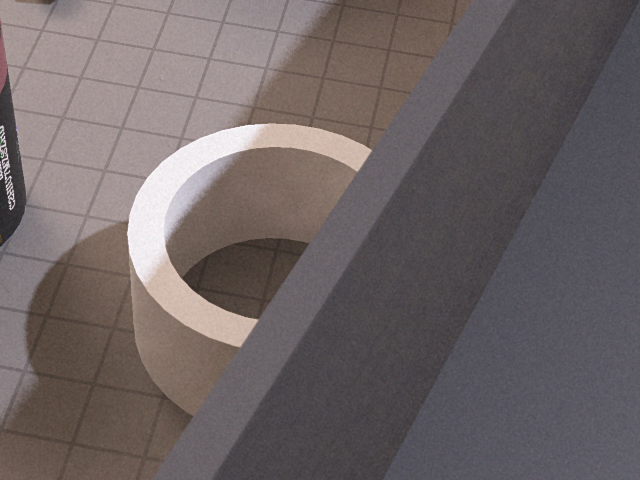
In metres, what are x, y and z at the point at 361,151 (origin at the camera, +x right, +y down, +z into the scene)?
(0.014, -0.031, 0.475)

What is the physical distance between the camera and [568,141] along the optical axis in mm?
549

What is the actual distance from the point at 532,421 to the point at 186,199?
139 mm

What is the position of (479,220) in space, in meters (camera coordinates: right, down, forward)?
(0.049, -0.006, 0.422)

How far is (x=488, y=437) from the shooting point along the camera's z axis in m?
0.455

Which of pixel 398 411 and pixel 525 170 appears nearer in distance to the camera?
pixel 398 411

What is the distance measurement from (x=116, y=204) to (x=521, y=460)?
179mm

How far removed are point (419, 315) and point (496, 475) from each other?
86 millimetres

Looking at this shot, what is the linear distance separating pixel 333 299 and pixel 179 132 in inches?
10.78

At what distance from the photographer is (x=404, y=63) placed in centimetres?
57.8

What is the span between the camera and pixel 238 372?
262 mm

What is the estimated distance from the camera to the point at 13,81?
55.7 centimetres

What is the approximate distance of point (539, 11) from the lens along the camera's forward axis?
0.379 metres

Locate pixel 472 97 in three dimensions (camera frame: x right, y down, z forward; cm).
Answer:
(3.7, -3.5, 33.7)

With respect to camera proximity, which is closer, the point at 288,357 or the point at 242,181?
the point at 288,357

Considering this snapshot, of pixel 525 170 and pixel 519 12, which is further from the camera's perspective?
pixel 525 170

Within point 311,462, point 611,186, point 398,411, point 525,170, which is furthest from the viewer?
point 611,186

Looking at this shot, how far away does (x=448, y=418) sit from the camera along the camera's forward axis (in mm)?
459

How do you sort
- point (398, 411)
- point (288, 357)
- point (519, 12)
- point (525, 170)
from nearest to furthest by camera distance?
point (288, 357)
point (519, 12)
point (398, 411)
point (525, 170)

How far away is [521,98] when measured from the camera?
408mm

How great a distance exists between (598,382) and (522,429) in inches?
1.37

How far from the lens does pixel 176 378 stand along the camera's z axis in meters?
0.448

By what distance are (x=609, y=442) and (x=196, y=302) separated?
14.6 centimetres
